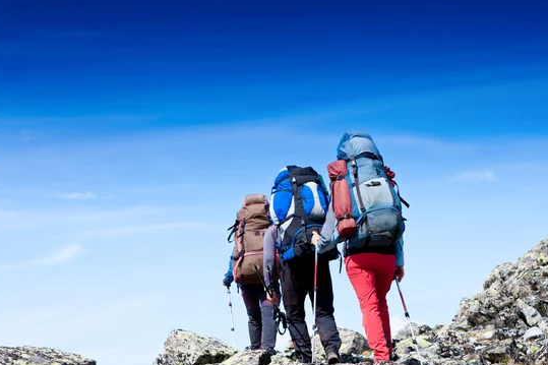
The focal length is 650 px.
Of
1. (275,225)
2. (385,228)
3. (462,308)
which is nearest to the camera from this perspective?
(385,228)

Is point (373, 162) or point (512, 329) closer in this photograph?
point (373, 162)

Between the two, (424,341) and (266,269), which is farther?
(424,341)

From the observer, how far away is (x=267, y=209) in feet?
53.5

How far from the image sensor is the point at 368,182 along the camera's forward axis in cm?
1123

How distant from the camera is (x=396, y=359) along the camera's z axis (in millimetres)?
12307

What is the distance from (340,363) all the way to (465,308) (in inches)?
873

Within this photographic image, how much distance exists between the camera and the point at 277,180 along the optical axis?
41.9 ft

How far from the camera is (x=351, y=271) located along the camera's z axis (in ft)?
37.3

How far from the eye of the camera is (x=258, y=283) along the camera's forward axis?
16.0 metres

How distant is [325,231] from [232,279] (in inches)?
271

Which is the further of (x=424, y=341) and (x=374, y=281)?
(x=424, y=341)

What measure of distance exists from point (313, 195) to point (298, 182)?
42 centimetres

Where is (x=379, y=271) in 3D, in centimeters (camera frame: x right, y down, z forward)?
(186, 157, 1139)

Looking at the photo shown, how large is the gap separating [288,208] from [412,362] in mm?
3817

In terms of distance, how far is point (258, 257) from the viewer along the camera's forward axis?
1579 centimetres

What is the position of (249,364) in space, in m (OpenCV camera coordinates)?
(-0.45, 3.39, 12.07)

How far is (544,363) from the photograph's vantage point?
12.9 m

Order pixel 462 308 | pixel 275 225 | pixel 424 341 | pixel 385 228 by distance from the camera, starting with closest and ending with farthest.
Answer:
pixel 385 228 < pixel 275 225 < pixel 424 341 < pixel 462 308

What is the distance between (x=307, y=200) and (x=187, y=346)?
6.82m

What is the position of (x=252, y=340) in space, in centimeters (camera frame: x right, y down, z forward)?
(-54, 402, 1655)

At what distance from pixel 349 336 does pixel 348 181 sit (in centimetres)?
936

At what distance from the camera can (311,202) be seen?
12.3 meters
